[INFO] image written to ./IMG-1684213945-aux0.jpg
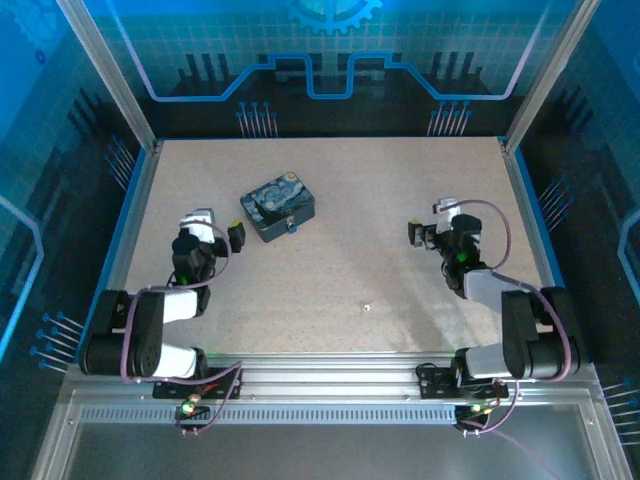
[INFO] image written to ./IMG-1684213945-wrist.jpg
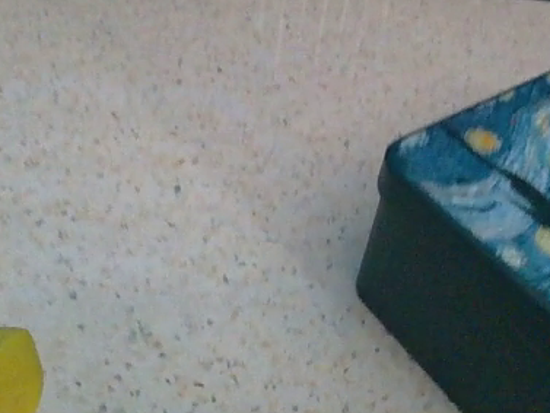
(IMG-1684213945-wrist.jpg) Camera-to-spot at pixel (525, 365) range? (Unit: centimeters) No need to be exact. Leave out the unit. 17
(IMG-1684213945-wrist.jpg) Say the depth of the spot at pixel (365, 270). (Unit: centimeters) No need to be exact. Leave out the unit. 23
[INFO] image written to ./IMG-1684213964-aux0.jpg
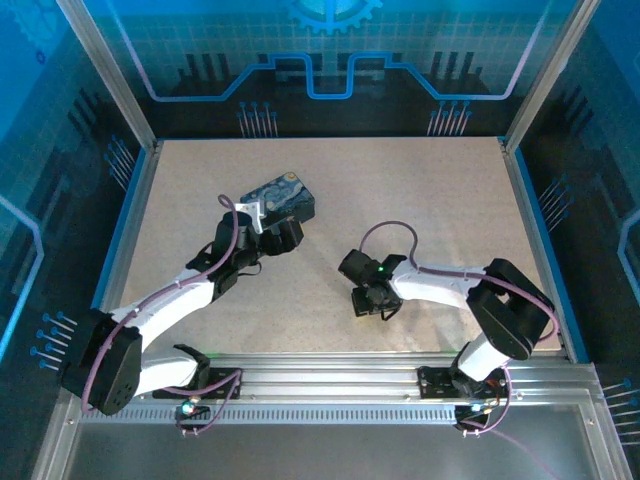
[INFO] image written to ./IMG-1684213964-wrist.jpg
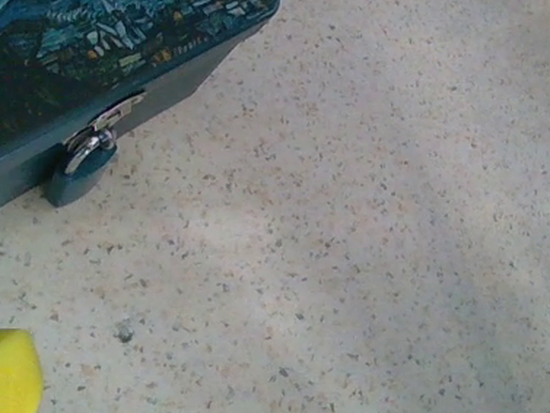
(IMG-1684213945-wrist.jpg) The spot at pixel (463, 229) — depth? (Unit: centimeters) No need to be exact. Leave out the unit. 17
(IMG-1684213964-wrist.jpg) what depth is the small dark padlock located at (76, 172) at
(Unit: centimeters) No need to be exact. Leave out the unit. 21
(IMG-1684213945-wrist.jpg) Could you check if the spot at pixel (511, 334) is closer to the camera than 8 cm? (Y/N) N
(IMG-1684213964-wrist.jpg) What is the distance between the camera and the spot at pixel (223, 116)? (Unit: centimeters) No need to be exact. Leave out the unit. 28
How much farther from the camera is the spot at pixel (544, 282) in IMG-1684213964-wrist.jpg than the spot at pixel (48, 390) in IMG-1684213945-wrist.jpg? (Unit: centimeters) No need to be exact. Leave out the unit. 17
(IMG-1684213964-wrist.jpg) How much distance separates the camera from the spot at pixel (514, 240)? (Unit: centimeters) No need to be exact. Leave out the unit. 38
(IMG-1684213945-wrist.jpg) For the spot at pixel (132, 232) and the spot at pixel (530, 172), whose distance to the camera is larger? spot at pixel (132, 232)
